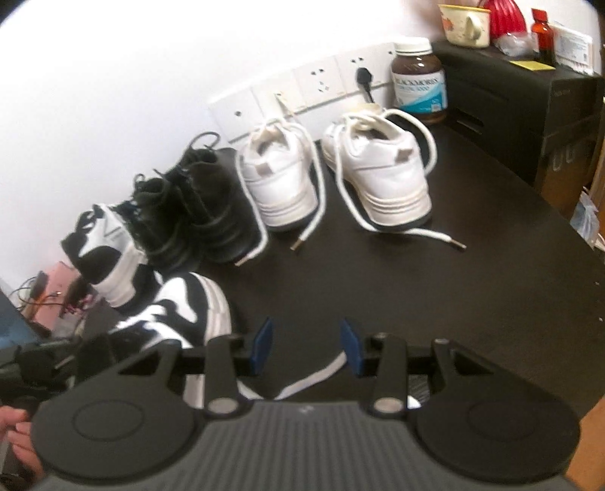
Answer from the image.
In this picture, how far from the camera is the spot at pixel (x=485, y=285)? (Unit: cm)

23.8 centimeters

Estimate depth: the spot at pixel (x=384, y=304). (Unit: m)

0.266 meters

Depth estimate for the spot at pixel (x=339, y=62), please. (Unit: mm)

436 millimeters

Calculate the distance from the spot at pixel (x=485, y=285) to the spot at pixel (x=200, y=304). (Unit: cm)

28.4 centimeters

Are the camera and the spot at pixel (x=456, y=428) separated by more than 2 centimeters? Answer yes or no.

yes

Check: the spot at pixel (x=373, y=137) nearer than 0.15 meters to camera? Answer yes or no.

no

